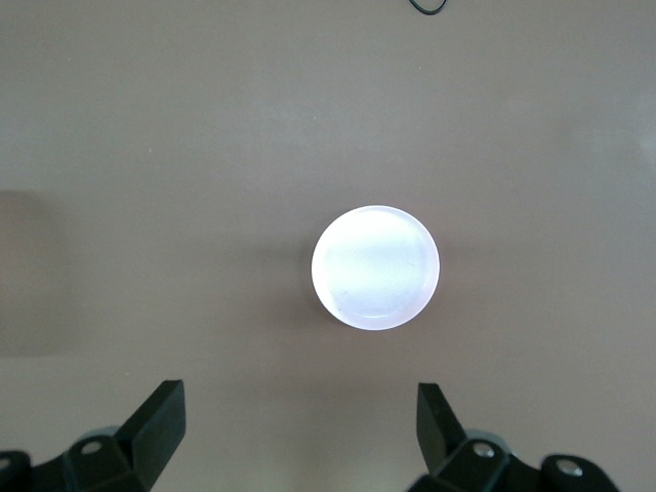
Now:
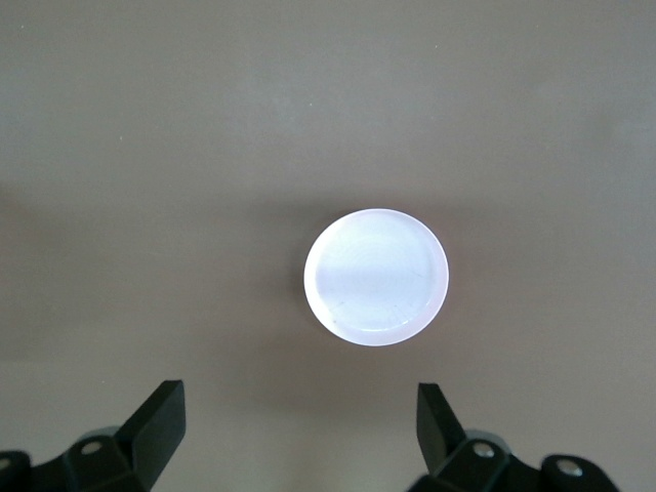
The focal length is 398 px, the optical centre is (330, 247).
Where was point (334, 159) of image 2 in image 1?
[336, 164]
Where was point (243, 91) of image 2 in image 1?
[257, 107]
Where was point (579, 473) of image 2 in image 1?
on the gripper
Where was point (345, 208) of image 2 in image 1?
[348, 206]
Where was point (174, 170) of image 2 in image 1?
[196, 176]
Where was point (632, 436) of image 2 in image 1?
[613, 411]
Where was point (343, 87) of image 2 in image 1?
[343, 103]
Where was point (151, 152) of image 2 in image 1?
[176, 160]
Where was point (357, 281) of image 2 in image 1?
[358, 271]
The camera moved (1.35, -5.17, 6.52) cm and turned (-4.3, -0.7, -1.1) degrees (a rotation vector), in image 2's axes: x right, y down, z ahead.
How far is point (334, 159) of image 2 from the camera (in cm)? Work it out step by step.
Match in image 1: (336, 164)
Lens distortion: small
Without the rotation = (336, 164) rotated by (4.3, 0.7, 1.1) degrees = (343, 132)
Shift in y = 132 - 159 = -27 px
Pixels from centre = 132 - 247 = -115 px
Depth = (focal length * move down - pixels from centre * move ahead) / shift = (398 * (-5.17) - (-115) * 6.52) / (-27) = (-2057.66 - (-749.8)) / (-27) = -1307.86 / (-27) = 48.4 cm
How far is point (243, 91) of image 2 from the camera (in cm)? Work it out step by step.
Match in image 1: (257, 107)
Lens distortion: small
Without the rotation = (257, 107) rotated by (4.3, 0.7, 1.1) degrees = (263, 71)
Shift in x = 263 - 243 = 20 px
Pixels from centre = 263 - 330 = -67 px
Depth = (focal length * move right - pixels from centre * move ahead) / shift = (398 * 1.35 - (-67) * 6.52) / 20 = (537.3 - (-436.84)) / 20 = 974.14 / 20 = 48.7 cm
